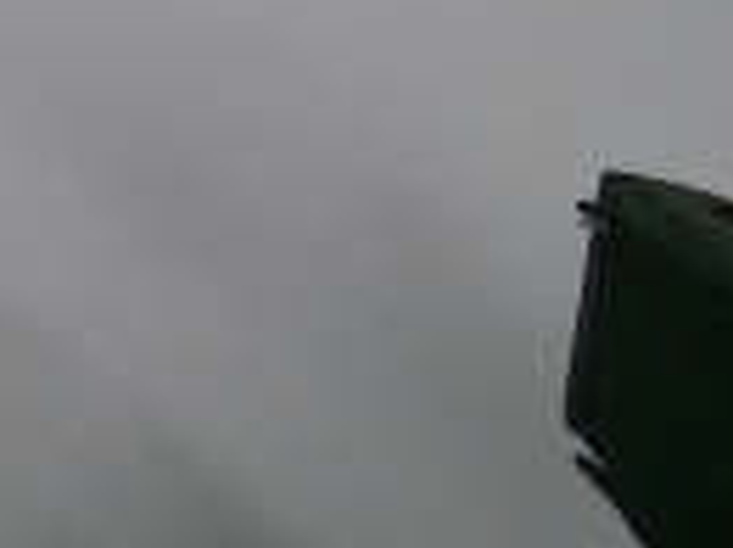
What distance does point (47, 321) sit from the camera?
0.514ft

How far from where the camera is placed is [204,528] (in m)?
0.146

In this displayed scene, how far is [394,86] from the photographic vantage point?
182 millimetres

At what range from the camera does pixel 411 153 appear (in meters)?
0.177

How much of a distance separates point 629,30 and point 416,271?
0.054 meters

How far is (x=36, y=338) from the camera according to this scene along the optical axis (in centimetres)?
15.5

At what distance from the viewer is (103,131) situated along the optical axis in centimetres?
17.3

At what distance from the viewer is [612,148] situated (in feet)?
0.595

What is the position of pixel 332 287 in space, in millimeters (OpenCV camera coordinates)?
(-5, 2, 165)

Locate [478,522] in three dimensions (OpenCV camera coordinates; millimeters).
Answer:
(12, 28, 152)

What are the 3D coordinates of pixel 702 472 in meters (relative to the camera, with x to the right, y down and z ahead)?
(0.022, 0.013, 0.093)

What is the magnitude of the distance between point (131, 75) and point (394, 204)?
43 mm

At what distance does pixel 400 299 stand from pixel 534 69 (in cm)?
4.4

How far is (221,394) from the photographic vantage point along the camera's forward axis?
0.155m

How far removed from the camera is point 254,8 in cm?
18.7

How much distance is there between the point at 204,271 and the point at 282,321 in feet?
0.041
